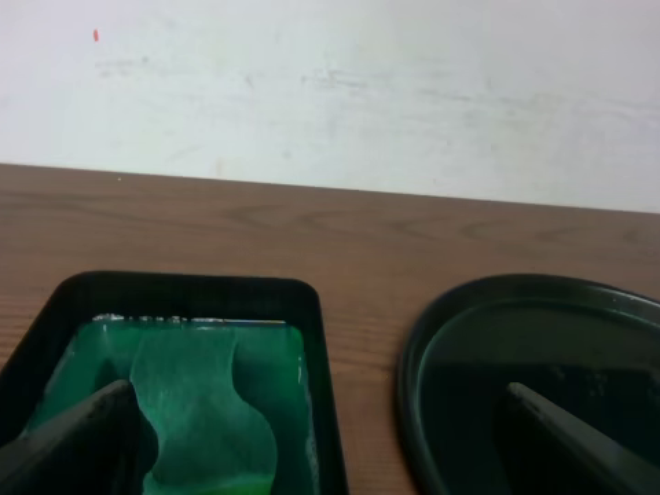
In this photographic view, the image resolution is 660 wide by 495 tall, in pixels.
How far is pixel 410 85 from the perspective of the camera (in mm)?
563

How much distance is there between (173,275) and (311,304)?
10.8cm

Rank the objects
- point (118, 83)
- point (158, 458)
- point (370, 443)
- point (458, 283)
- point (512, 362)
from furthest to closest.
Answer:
point (118, 83), point (458, 283), point (512, 362), point (370, 443), point (158, 458)

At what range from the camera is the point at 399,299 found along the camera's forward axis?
421 mm

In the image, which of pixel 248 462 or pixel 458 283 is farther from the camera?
pixel 458 283

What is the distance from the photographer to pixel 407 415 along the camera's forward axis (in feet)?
0.964

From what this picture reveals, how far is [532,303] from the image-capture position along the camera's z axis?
0.432 metres

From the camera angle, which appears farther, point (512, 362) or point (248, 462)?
point (512, 362)

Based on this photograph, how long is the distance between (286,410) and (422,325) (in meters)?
0.138

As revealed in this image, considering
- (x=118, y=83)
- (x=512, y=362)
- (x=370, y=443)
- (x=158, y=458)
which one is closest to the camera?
(x=158, y=458)

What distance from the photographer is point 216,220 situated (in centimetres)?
50.7

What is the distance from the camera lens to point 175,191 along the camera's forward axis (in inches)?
21.94

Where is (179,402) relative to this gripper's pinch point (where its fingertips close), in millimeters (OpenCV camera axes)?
(-85, 57, 164)

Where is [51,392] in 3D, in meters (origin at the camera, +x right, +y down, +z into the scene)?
(-0.178, 0.093, 0.278)

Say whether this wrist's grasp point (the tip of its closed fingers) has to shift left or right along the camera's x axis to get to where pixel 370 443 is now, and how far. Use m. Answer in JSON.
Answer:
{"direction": "right", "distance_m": 0.029}

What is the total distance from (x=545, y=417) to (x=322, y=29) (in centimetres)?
52.9

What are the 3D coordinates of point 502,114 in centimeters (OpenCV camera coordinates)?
(22.7, -17.5, 59.3)

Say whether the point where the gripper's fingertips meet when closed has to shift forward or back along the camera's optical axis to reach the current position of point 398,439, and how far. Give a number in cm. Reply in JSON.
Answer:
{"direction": "forward", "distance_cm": 19.3}

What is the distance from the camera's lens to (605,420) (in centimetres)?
32.1

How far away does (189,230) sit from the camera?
48.1 cm

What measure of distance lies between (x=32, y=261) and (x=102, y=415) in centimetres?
39.3

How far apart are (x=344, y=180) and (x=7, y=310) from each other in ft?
1.361

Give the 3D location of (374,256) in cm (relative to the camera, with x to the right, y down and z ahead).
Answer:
(4.8, 0.9, 48.1)

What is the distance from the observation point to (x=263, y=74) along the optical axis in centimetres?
54.0

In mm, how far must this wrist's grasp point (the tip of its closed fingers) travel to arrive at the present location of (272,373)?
232

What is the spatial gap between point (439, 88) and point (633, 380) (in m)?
0.386

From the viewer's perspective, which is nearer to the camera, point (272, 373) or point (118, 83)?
point (272, 373)
